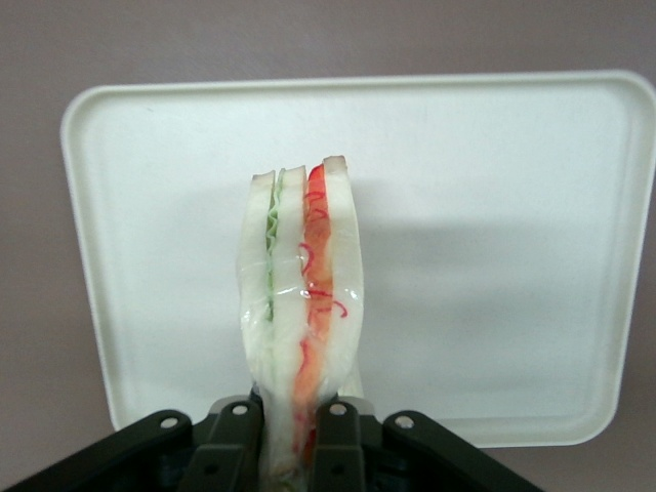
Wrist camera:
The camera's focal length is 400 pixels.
Report the point-to-point distance between the spot at pixel (541,286) and the tray near (492,256). (Unit: mm)
44mm
i need the depth for the spot at pixel (600,65)
(Unit: mm)
250mm
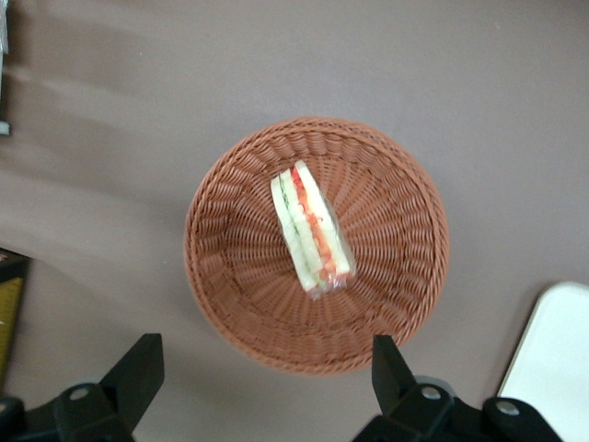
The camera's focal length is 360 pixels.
Report the point-to-point distance between the sandwich near (311,228) and the basket near (220,295). (Unit: mm)
156mm
i need the depth for the basket near (220,295)
(Unit: mm)
429mm
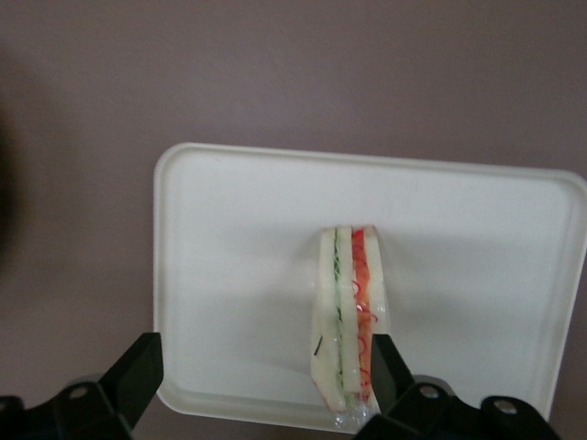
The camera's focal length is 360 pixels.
Report the point-to-point distance between the tray near (230,230) and the spot at pixel (254,104). (Unit: mm)
115mm
i need the depth for the tray near (230,230)
(Unit: mm)
330mm
